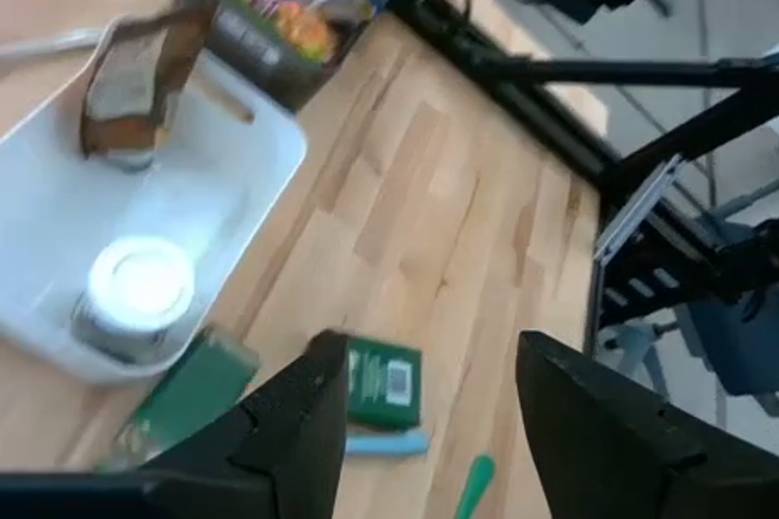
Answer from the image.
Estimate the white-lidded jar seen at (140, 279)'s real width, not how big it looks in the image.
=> around 4.2 cm
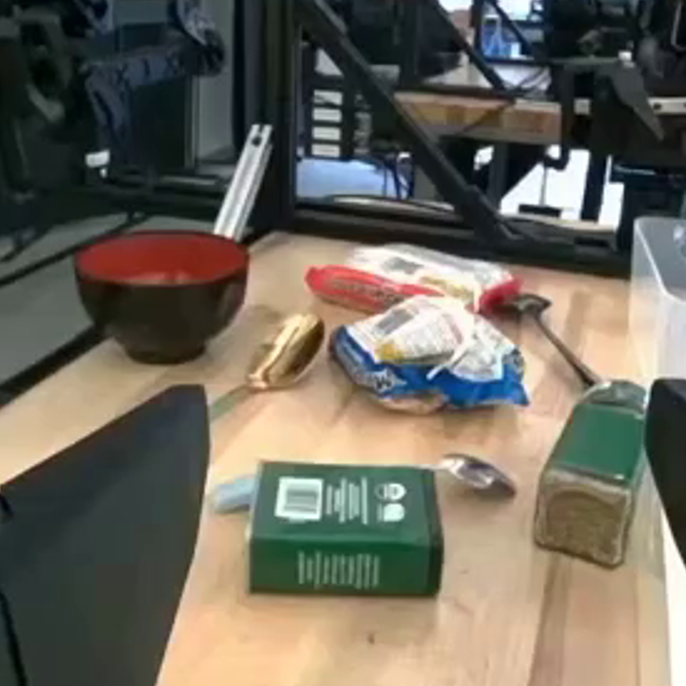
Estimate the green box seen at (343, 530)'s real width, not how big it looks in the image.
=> around 7.9 cm
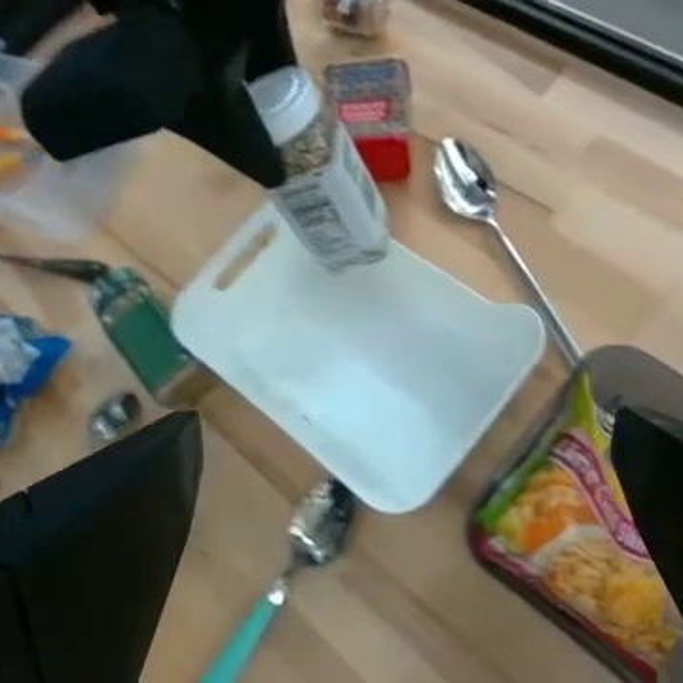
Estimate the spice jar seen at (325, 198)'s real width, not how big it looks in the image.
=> around 4.9 cm
